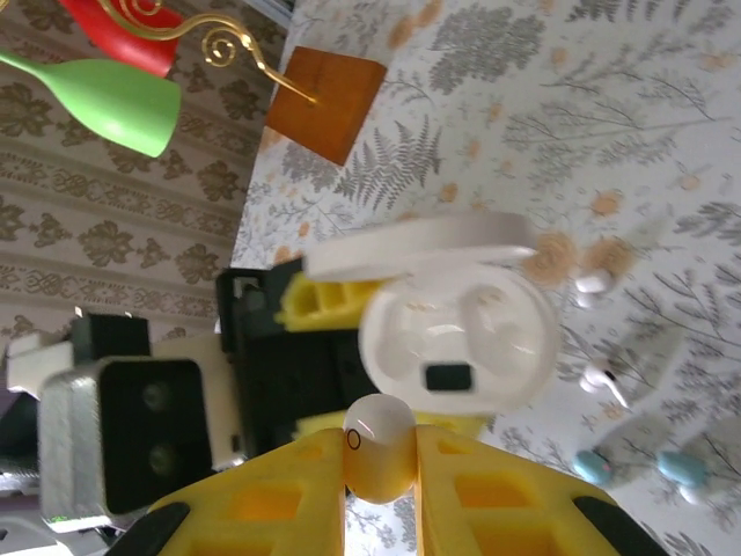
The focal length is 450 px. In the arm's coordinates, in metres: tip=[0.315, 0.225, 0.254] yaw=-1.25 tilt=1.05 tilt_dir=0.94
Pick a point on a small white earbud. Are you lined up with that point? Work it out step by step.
Small white earbud: at (379, 446)
Spot straight below the gripper: (379, 450)
Error right in the image ≈ 0.006 m
Error up in the image ≈ 0.001 m
Image right, in the arm's axes = (cos(yaw), sin(yaw)) = (cos(-1.25), sin(-1.25)) = (0.315, -0.949)
Image up, in the arm's axes = (-sin(yaw), cos(yaw)) = (0.949, 0.315)
Move = error right · image right + error up · image up = 0.006 · (0.315, -0.949) + 0.001 · (0.949, 0.315) = (0.003, -0.005) m
Target = tip + move = (0.315, 0.225) + (0.003, -0.005) = (0.318, 0.220) m
Distance to move = √(0.003² + (-0.005)²) = 0.006 m
Lined up (within 0.02 m)? 0.006 < 0.02, so yes
